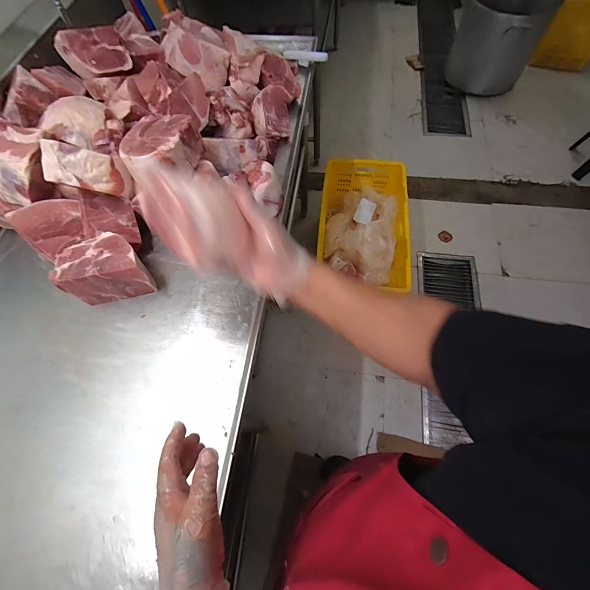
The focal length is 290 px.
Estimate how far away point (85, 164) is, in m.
0.53
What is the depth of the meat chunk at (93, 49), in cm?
72.1
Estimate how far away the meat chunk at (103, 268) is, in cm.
58.0
